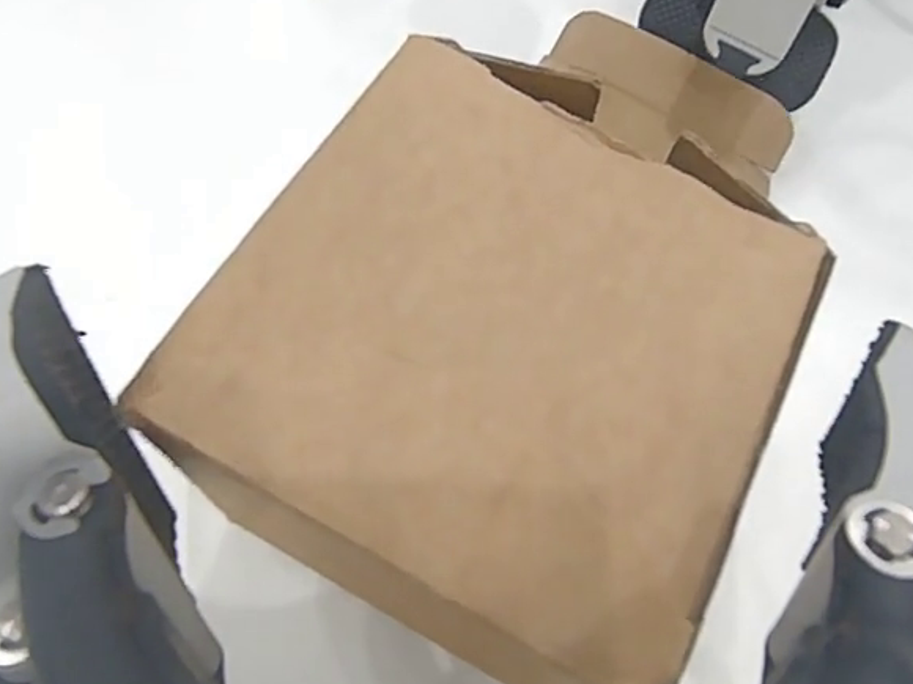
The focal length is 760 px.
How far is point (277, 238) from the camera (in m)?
0.111
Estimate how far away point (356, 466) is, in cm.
9.7
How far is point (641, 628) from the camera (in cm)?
9.5
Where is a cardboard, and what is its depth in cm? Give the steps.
Position in the image: (495, 357)
Edges: (290, 183), (755, 462)
Apparent span = √((755 - 290)² + (462 - 183)²) = 542 px
Actual span ≈ 8.0 cm
Depth = focal length · actual span / apparent span = 760 · 8.0 / 542 = 11.2 cm
